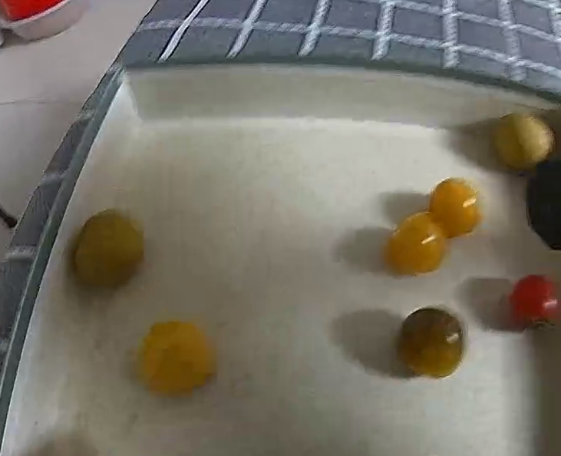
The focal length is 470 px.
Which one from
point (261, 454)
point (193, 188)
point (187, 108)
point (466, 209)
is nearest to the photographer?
point (261, 454)

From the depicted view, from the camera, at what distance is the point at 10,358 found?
0.132 metres

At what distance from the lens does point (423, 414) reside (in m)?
0.141

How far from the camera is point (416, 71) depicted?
0.192m

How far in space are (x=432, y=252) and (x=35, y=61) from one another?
1495 mm

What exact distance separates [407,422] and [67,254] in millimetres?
135

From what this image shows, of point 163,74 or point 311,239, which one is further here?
point 163,74

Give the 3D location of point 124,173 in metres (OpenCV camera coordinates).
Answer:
(-0.070, -0.027, 0.209)

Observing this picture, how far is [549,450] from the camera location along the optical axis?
0.130 meters

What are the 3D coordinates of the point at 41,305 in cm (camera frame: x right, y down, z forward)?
(-8.3, 2.3, 14.7)

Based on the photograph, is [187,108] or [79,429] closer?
[79,429]

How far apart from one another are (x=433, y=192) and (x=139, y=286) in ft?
0.382

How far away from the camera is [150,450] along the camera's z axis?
140 millimetres

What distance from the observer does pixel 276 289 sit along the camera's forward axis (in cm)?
17.0

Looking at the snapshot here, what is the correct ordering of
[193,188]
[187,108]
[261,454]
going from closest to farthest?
[261,454], [193,188], [187,108]

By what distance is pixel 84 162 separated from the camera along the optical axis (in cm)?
17.7

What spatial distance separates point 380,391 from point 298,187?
0.089 metres

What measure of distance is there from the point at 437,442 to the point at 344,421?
0.032 m

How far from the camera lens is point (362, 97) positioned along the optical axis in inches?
8.09

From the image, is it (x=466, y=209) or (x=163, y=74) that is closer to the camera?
(x=466, y=209)

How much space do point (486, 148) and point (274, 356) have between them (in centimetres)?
13.6

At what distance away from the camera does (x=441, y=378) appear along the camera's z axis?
14.7cm

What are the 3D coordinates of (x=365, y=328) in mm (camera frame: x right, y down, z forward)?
(30, 34, 159)
